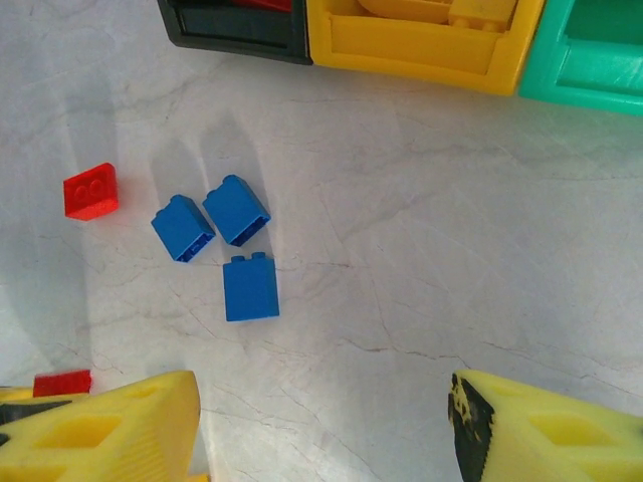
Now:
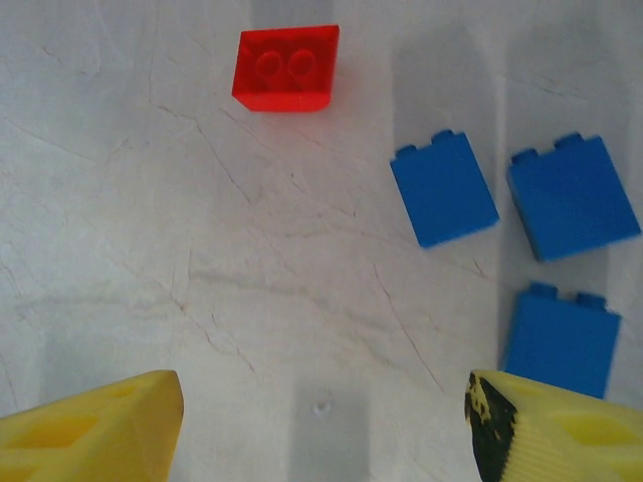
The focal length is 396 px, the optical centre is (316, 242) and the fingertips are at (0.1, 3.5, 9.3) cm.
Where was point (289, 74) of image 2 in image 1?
[91, 194]
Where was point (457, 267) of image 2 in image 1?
[205, 265]
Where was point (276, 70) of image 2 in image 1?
[85, 195]
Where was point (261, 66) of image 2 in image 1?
[77, 195]
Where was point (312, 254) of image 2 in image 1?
[137, 289]
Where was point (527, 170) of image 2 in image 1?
[213, 199]
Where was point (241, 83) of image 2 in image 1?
[69, 208]
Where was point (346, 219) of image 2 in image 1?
[148, 262]
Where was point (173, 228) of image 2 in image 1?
[62, 306]
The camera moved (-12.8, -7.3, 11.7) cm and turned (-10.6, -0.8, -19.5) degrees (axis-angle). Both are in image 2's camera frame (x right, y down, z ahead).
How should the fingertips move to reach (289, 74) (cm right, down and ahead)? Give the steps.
Match in image 1: (91, 194)
Lens distortion: small
Corrected for the turn = (91, 194) rotated by (10.6, 0.8, 19.5) degrees = (128, 42)
Shift in x = 128 - 289 = -161 px
Pixels from centre = 128 - 316 = -188 px
Depth = (focal length * move right - pixels from centre * move ahead) / shift = (396 * (-12.8) - (-188) * 11.7) / (-161) = (-5068.8 - (-2199.6)) / (-161) = -2869.2 / (-161) = 17.8 cm
Right of the camera = (x - centre x) * depth / focal length = (289 - 316) * 17.8 / 396 = -1.2 cm
Down from the camera = (y - centre y) * depth / focal length = (74 - 242) * 17.8 / 396 = -7.6 cm
From the fingertips = (right, down, depth) - fingertips = (-1.2, -7.6, 17.8) - (0.1, 3.5, 9.3) = (-1.3, -11.1, 8.5) cm
Between the fingers? no
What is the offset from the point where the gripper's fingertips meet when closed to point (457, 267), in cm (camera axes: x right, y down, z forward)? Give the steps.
Match in image 1: (205, 265)
Lens distortion: small
Corrected for the turn = (205, 265) rotated by (10.6, 0.8, 19.5) degrees = (220, 155)
Shift in x = 220 - 457 = -237 px
Pixels from centre = 220 - 316 = -96 px
Depth = (focal length * move right - pixels from centre * move ahead) / shift = (396 * (-12.8) - (-96) * 11.7) / (-237) = (-5068.8 - (-1123.2)) / (-237) = -3945.6 / (-237) = 16.6 cm
Right of the camera = (x - centre x) * depth / focal length = (457 - 316) * 16.6 / 396 = 5.9 cm
Down from the camera = (y - centre y) * depth / focal length = (267 - 242) * 16.6 / 396 = 1.0 cm
From the fingertips = (right, down, depth) - fingertips = (5.9, 1.0, 16.6) - (0.1, 3.5, 9.3) = (5.8, -2.5, 7.3) cm
Between the fingers? no
